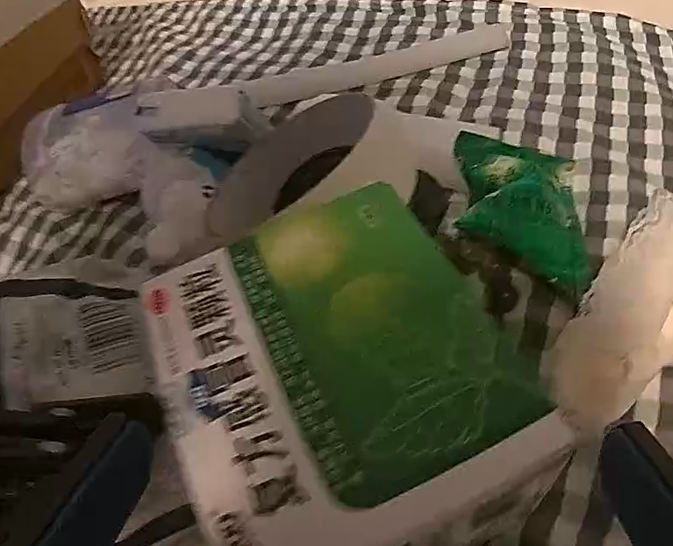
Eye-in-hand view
<question>What's the z-distance of the surface at [233, 49] from the camera?</question>
<answer>38.8 centimeters</answer>
<question>Need the farther of the surface at [659, 339] and the surface at [384, 443] from the camera.</question>
<answer>the surface at [659, 339]</answer>
<question>Note to self: check how much farther the surface at [587, 43] is from the camera than the surface at [596, 481].</question>
<answer>13.4 centimeters</answer>
